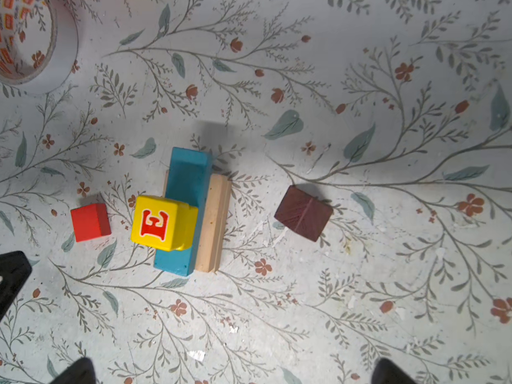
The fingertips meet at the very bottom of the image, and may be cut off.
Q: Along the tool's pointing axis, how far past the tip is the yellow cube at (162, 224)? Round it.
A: 9 cm
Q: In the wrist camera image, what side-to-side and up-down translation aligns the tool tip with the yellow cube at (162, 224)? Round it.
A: left by 4 cm / up by 0 cm
